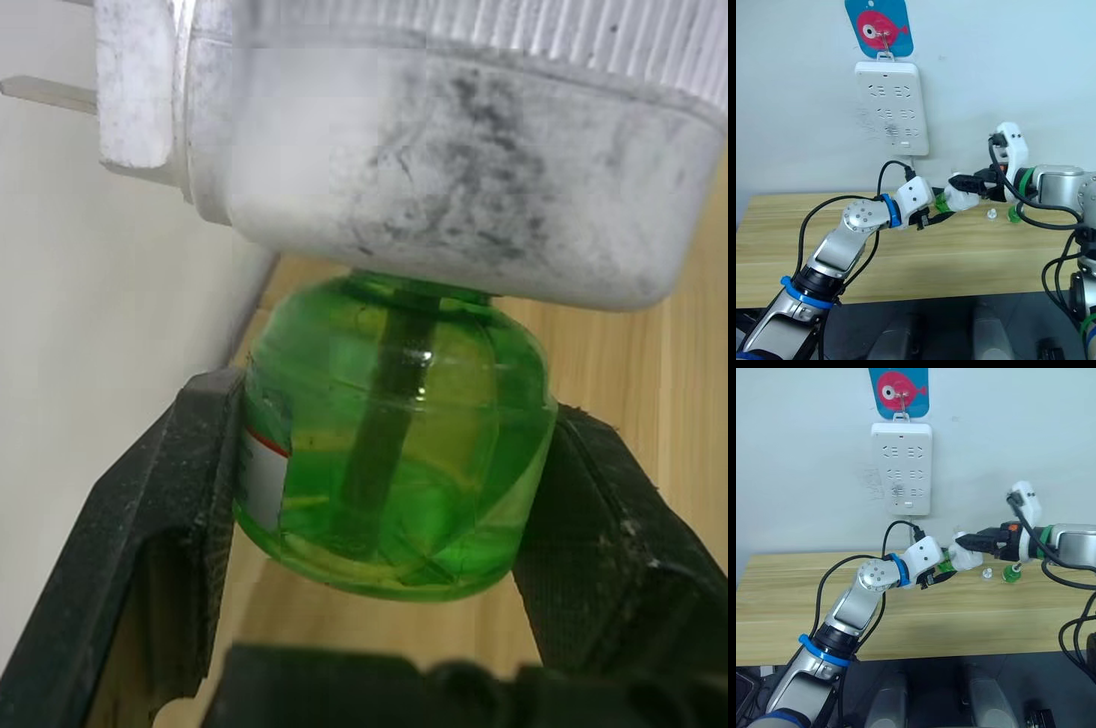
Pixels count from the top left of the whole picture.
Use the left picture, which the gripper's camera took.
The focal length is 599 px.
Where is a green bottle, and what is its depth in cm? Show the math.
Position in the image: (388, 453)
Endpoints: (244, 413), (543, 463)
Size in the image = sqrt((543 - 244)**2 + (463 - 413)**2) = 303 px
Actual size ~ 3.9 cm
Distance = focal length * actual size / size in the image = 599 * 3.9 / 303 = 7.7 cm
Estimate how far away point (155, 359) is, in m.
0.260
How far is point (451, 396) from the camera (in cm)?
7.0
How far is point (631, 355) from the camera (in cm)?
24.6
